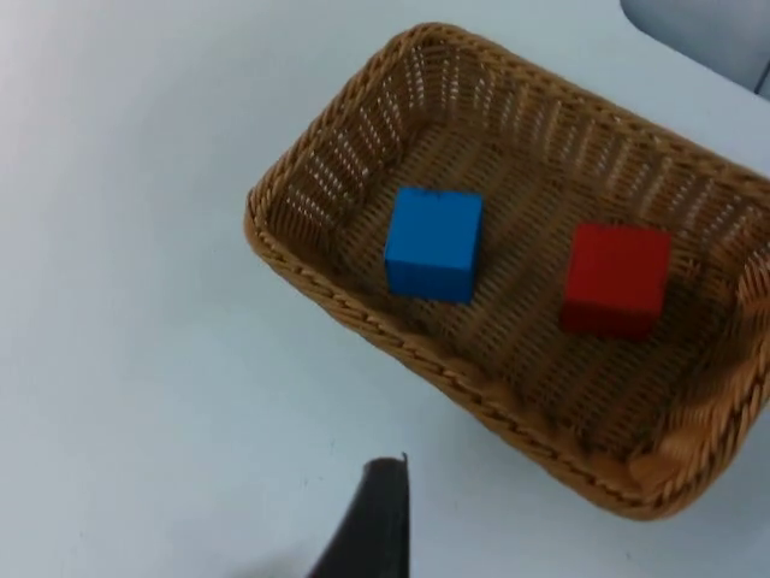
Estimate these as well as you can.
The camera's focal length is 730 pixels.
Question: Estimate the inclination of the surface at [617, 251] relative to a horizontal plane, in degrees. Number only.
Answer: 1

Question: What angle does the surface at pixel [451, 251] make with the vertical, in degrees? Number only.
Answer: 88

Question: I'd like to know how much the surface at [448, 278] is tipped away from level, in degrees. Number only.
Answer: 89

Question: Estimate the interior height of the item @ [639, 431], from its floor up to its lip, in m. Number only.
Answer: 0.057

